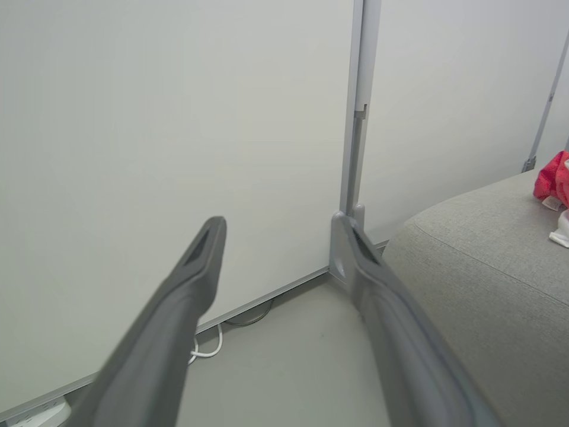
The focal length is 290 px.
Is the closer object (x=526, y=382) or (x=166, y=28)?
(x=526, y=382)

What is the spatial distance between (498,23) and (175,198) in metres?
1.031

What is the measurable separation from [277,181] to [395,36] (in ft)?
1.393

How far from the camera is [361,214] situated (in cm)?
80.3

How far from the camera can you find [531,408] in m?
0.344

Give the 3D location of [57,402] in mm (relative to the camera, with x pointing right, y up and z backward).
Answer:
(-430, -359, -542)

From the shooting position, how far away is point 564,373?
1.010 feet

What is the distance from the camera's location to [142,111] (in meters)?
0.430

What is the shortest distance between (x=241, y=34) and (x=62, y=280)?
488 mm

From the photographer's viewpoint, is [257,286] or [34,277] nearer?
[34,277]

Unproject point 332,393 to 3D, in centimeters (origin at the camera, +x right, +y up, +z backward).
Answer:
(9.6, -35.9, -58.2)

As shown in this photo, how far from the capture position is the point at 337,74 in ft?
1.931

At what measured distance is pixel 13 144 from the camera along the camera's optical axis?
365 millimetres

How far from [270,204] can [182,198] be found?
0.184 metres

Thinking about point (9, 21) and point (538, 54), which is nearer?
point (9, 21)

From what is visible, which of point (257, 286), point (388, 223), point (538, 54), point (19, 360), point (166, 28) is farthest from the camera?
point (538, 54)

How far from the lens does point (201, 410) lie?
0.560 metres

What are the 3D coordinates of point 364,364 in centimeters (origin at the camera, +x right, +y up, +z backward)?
(17.3, -32.8, -63.3)

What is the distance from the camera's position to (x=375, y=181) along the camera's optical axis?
2.589 ft

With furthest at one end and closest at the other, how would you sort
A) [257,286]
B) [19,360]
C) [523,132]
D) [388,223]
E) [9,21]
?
[523,132] → [388,223] → [257,286] → [19,360] → [9,21]

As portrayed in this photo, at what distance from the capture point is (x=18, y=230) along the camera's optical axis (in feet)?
1.323

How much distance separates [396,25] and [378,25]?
57mm

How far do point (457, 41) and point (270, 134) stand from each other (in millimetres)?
607
